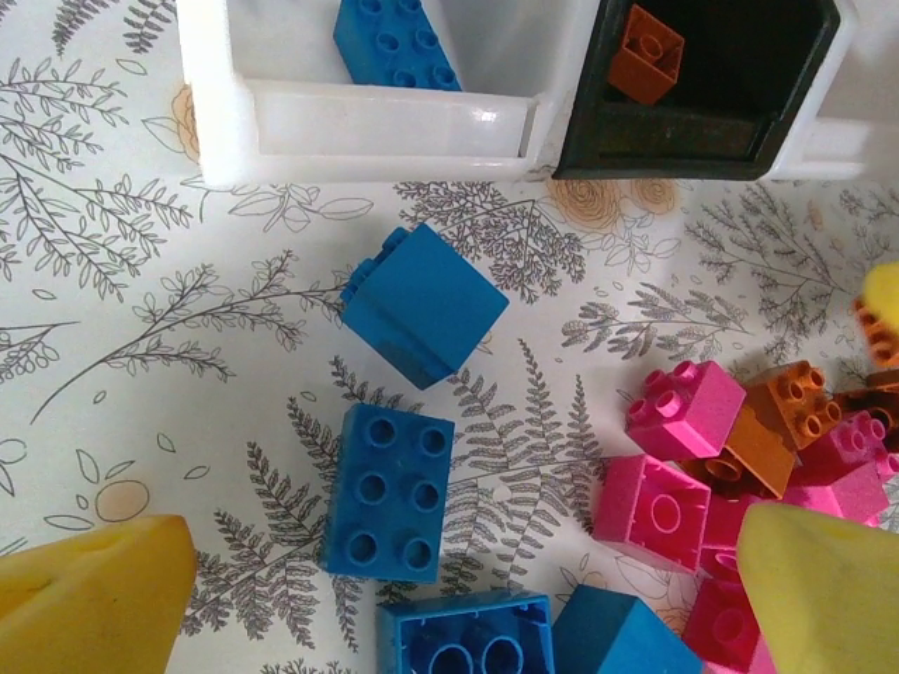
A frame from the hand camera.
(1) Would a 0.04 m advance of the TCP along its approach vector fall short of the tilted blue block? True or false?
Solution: true
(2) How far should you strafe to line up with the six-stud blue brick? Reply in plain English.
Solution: It comes to 0.020 m left.
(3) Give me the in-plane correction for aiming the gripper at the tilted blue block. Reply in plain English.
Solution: 0.012 m left and 0.008 m up should do it.
